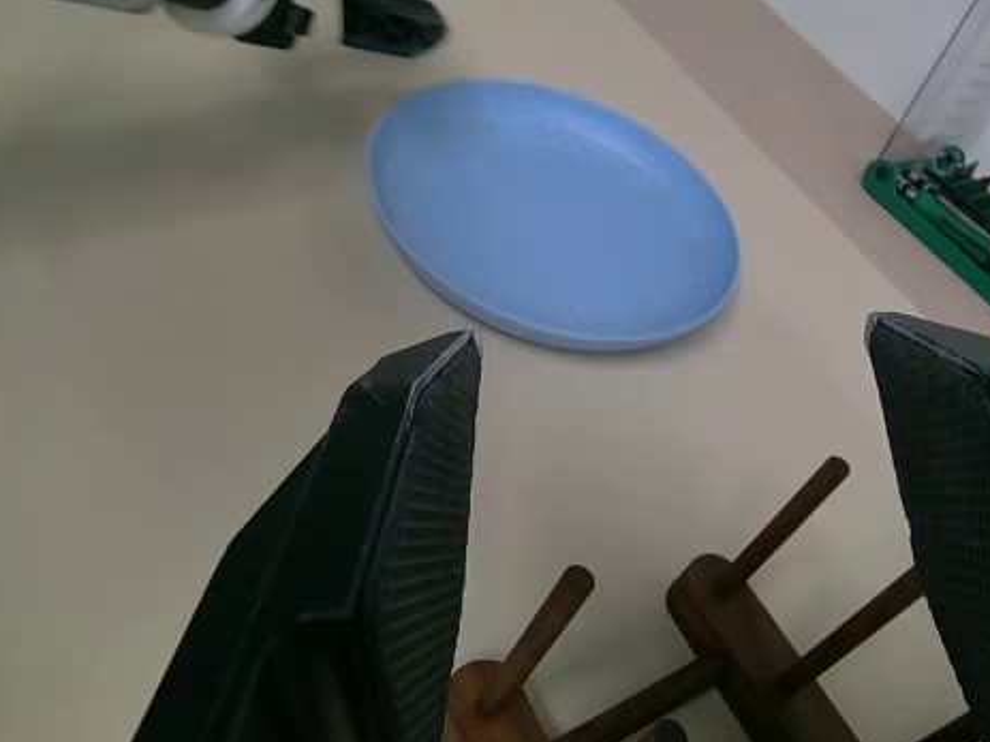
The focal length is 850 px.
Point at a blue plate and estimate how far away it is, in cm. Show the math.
Pixel: (533, 204)
Edges: (368, 149), (735, 286)
Apparent size = sqrt((735 - 368)^2 + (286 - 149)^2) = 392 px
Real size ≈ 20.2 cm
Distance = focal length * real size / apparent size = 850 * 20.2 / 392 = 43.8 cm
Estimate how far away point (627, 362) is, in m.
0.397
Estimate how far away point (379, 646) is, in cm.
6.3
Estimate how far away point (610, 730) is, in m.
0.263
